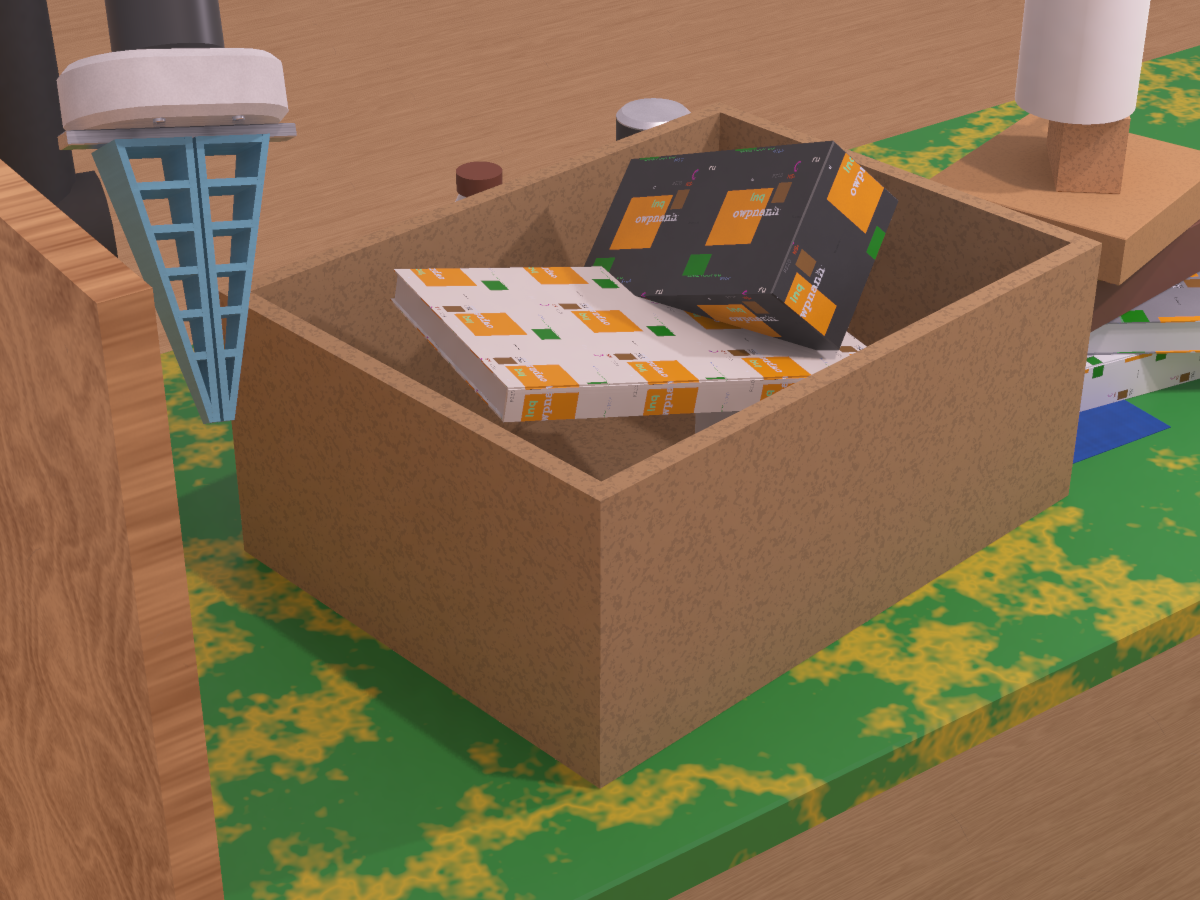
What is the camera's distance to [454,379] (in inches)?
51.59

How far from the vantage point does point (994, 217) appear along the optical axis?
4.130 feet

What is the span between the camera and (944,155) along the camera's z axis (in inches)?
69.55

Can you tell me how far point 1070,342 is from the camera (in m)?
1.24

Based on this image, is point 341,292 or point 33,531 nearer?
point 33,531

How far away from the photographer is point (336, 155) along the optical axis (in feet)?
12.72

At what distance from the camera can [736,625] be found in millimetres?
1104

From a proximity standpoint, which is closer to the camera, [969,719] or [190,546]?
[969,719]

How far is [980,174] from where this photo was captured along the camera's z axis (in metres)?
1.41

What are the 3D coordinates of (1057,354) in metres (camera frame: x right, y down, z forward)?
(0.264, -0.055, 1.236)

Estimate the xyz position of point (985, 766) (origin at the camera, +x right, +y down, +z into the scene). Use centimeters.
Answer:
(43.1, 35.4, 239.1)

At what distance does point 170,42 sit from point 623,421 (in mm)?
574

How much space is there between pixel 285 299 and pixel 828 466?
31.8 centimetres

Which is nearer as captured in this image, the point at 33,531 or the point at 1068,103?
the point at 33,531

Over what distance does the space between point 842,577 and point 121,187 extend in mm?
474

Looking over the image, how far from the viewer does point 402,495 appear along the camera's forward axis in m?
1.11

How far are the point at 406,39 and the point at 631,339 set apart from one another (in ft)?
11.02
